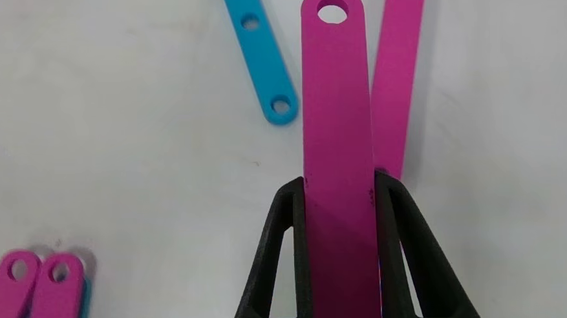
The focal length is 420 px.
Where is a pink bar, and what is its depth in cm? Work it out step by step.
Position in the image: (337, 99)
Endpoints: (305, 191), (372, 188)
Size in the image = √((372 − 305)² + (191 − 188)²) = 67 px
Actual size ≈ 1.9 cm
Depth = focal length × actual size / size in the image = 420 × 1.9 / 67 = 11.9 cm
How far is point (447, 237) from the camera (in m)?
0.197
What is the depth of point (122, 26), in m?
0.229
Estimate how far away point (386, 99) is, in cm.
20.0
